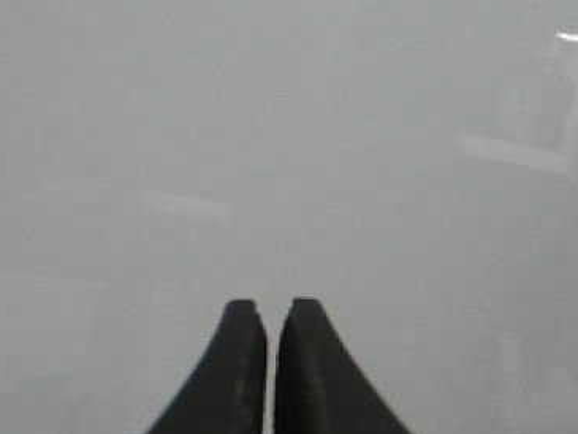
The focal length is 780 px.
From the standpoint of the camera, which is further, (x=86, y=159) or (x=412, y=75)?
(x=412, y=75)

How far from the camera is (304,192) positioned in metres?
0.215

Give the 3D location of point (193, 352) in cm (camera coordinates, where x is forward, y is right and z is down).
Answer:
(20.7, -2.5, 3.5)

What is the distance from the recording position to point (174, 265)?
0.655 feet

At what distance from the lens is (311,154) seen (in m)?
0.215

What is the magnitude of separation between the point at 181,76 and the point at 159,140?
0.017m

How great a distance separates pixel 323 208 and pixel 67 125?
74 millimetres

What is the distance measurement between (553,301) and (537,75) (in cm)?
7.7

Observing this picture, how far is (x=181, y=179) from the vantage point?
19.8cm

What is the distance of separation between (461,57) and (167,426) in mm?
184

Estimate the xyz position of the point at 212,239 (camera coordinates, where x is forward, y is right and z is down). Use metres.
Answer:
(0.204, -0.020, 0.006)

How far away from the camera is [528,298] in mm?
266

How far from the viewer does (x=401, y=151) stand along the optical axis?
230mm

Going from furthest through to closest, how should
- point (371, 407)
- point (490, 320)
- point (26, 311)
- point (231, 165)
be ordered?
point (490, 320), point (231, 165), point (26, 311), point (371, 407)

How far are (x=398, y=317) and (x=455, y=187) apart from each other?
4.3 centimetres

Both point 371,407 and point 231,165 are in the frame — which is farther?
point 231,165

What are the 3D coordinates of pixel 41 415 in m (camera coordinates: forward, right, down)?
(0.190, -0.058, 0.046)

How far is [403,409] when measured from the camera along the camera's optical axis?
25.1 cm

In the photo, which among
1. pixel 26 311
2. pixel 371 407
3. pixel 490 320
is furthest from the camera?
pixel 490 320

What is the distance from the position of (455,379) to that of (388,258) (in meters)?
0.053

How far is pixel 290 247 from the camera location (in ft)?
0.703

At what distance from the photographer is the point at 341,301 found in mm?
227
